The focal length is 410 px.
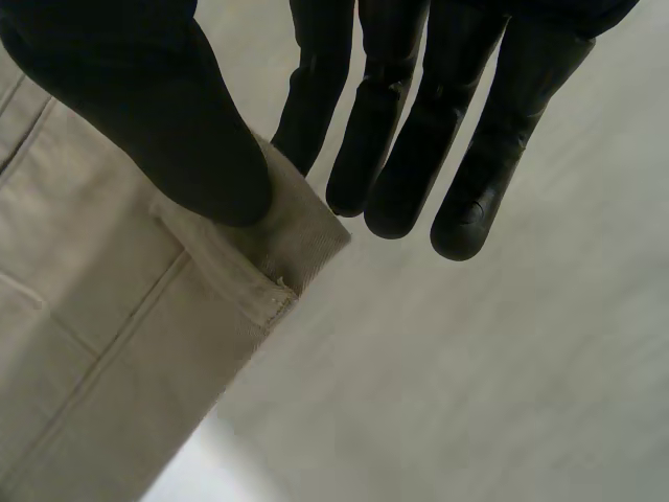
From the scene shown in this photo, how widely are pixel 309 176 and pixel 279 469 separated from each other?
0.446m

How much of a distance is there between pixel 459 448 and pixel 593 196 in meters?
0.399

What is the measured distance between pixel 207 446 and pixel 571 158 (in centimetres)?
68.8

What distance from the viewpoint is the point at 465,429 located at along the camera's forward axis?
0.564 meters

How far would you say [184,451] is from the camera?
1.938 feet

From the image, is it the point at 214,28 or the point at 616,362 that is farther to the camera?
the point at 214,28

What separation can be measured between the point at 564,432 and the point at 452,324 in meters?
0.199

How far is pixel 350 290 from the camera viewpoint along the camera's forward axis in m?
0.621

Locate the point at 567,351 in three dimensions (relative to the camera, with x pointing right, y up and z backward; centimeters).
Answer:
(32.2, -14.2, -55.7)

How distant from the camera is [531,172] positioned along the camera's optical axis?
594 mm

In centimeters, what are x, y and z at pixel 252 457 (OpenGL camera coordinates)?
(-11.7, -31.3, -61.1)

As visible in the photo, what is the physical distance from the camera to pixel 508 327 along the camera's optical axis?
0.574 m

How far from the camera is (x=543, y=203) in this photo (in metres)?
0.588

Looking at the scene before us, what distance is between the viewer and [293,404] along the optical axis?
0.612 meters

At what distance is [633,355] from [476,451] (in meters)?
0.246

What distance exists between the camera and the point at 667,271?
55.0 cm

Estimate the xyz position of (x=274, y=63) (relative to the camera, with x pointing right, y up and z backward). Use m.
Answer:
(-0.096, 0.313, -0.698)

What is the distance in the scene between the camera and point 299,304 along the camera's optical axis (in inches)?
24.90

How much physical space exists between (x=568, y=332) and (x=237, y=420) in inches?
19.42

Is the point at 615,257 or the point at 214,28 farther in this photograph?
the point at 214,28
